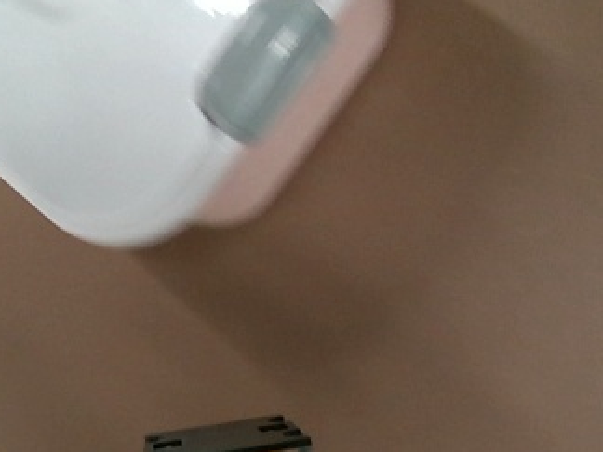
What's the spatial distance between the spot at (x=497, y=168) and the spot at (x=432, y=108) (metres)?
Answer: 0.055m
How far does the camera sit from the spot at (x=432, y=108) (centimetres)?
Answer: 45.5cm
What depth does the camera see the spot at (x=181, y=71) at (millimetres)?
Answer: 333mm
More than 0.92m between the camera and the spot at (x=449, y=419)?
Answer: no
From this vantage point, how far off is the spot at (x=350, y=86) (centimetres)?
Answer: 46.0cm
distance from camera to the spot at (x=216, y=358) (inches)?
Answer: 18.8in
